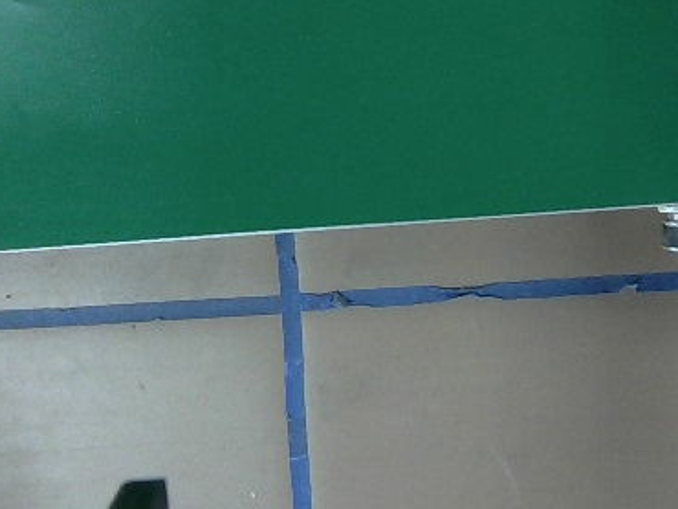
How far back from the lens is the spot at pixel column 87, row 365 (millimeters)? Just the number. 462
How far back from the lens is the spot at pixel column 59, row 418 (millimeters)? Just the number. 468
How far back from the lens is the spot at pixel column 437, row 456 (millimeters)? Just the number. 469
